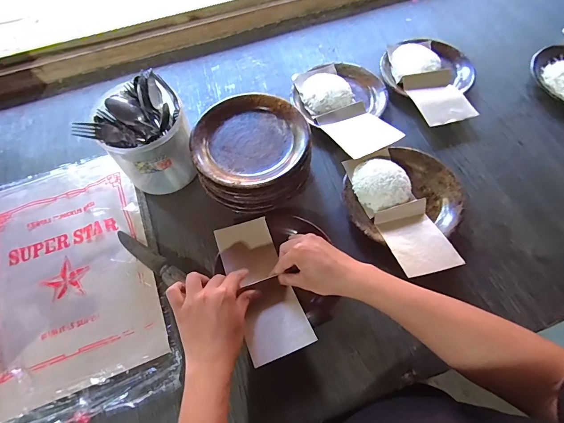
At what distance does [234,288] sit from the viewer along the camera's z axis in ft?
1.370

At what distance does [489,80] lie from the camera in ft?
2.261

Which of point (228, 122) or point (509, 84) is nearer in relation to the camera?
point (228, 122)

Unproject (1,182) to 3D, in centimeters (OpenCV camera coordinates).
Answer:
(-52.3, -5.4, 62.0)

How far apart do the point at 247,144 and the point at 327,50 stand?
375mm

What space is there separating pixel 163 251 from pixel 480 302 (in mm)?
494

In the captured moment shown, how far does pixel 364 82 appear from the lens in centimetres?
68.7

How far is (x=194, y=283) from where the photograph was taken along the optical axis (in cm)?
43.2

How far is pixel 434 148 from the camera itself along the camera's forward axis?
0.621 metres

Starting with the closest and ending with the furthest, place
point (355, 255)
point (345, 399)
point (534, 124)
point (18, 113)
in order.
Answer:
point (345, 399), point (355, 255), point (534, 124), point (18, 113)

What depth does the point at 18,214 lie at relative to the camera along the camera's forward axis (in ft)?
1.904

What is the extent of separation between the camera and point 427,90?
655 mm

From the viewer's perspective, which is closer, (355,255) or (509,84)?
(355,255)

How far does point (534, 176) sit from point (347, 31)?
507 mm

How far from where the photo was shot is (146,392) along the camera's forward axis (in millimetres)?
445

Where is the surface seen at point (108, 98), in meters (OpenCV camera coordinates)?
(-0.265, -0.172, 0.506)

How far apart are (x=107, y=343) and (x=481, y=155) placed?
697mm

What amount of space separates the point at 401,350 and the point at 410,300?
111 mm

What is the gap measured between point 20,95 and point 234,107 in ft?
1.737

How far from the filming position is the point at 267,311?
0.479 meters

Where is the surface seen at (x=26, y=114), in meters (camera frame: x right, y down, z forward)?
(-0.557, -0.211, 0.724)

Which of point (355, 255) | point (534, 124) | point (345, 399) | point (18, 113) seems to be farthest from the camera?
point (18, 113)
